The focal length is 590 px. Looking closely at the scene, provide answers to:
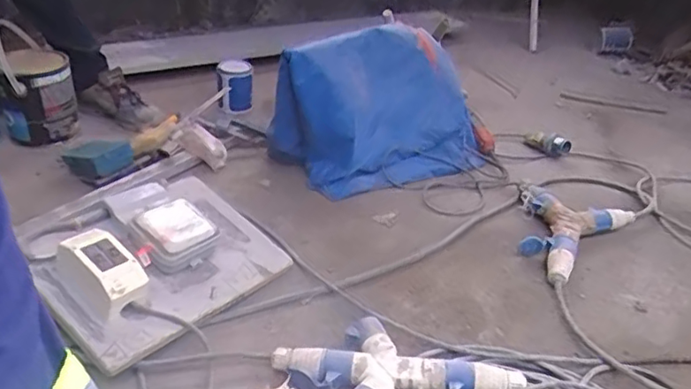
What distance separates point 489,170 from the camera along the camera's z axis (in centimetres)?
151.0

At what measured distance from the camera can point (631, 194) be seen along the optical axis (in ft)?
4.847

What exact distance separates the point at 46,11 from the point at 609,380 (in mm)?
1492

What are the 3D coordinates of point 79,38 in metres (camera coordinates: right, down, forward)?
(-0.672, -0.395, 1.505)

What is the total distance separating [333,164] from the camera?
139.2 centimetres

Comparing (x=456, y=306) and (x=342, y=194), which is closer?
(x=456, y=306)

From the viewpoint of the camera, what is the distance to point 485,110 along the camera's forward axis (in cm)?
194.4

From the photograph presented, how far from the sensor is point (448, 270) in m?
1.208

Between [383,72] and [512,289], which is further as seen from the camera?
[383,72]

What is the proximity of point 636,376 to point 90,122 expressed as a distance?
1.326 m

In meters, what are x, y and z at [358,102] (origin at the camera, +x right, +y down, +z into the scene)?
(0.031, -0.225, 1.447)

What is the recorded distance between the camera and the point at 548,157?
64.41 inches

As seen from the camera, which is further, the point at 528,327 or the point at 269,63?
the point at 269,63

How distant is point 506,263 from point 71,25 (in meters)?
1.206

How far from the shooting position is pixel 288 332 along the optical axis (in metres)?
1.010

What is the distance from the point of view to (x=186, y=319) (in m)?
0.959

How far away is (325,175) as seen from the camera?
4.585ft

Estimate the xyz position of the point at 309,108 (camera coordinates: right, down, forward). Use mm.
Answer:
(-82, -198, 1368)

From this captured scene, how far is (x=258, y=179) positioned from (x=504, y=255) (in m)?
0.614

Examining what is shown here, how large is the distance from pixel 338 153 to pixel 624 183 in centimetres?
75.3

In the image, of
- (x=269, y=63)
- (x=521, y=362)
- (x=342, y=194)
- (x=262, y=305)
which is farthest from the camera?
(x=269, y=63)

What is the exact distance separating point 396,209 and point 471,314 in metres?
0.372

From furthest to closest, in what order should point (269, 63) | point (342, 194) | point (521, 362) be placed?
point (269, 63) → point (342, 194) → point (521, 362)
